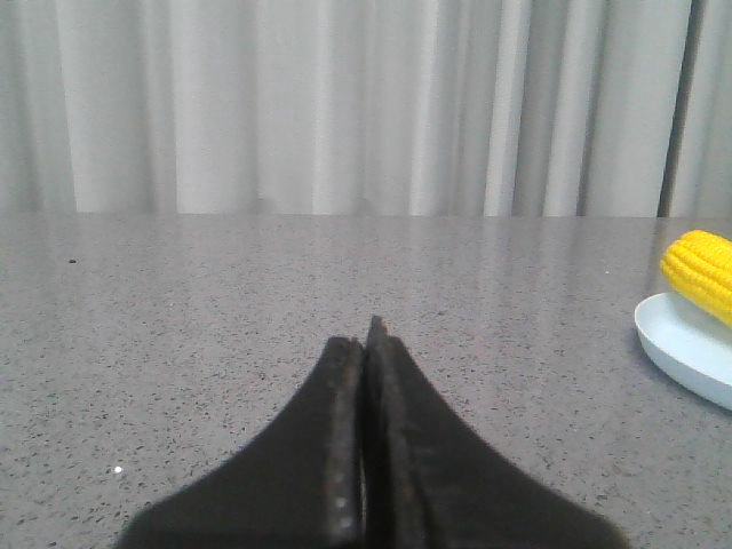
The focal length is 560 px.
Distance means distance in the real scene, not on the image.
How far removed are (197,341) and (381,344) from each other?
0.983 ft

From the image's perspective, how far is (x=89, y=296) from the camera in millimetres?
460

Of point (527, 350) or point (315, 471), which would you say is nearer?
point (315, 471)

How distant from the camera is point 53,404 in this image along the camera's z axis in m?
0.31

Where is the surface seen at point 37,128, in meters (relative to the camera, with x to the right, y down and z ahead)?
(-0.423, -0.154, 0.725)

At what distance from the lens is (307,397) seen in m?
0.09

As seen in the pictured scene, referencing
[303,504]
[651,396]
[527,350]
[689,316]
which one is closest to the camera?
[303,504]

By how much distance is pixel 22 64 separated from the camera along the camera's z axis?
703mm

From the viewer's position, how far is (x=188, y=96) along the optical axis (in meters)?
0.70

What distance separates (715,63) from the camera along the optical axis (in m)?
0.73

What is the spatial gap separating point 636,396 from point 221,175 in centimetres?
56.8

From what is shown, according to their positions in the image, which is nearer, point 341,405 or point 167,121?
point 341,405

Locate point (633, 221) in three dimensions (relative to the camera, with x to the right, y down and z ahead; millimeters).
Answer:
(357, -37, 759)

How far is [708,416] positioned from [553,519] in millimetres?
306

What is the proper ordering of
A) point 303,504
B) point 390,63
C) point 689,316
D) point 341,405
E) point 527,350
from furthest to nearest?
point 390,63, point 689,316, point 527,350, point 341,405, point 303,504

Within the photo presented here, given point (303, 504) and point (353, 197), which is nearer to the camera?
point (303, 504)

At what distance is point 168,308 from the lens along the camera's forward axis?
0.44 meters

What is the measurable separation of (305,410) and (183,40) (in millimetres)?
688

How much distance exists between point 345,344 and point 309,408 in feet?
0.10

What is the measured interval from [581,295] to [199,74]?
1.678 feet

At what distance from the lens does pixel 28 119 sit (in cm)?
72.2

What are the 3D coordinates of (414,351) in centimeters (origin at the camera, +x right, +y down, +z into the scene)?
(3.2, 6.9, 37.5)

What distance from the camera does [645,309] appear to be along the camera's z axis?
0.41 metres
